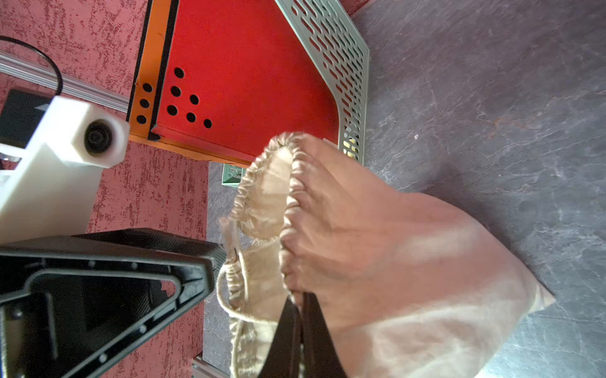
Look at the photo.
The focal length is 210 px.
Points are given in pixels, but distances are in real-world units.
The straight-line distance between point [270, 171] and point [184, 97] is 113 millimetres.
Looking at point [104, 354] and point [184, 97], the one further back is point [184, 97].
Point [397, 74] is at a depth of 366 millimetres.
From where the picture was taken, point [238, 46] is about 208 millimetres away.
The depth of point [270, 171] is 126 millimetres.
